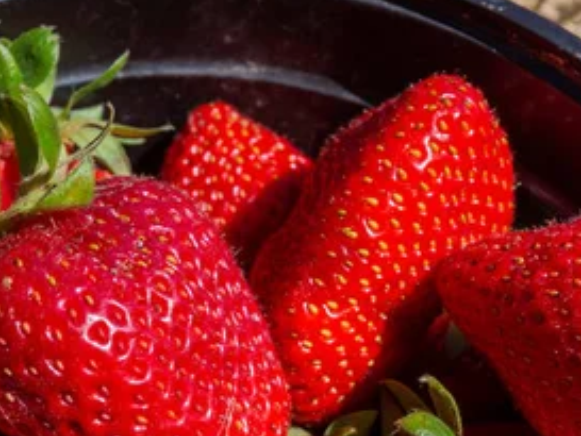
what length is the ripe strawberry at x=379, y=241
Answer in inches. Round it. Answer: about 2 inches
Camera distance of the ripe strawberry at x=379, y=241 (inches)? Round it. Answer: about 11 inches
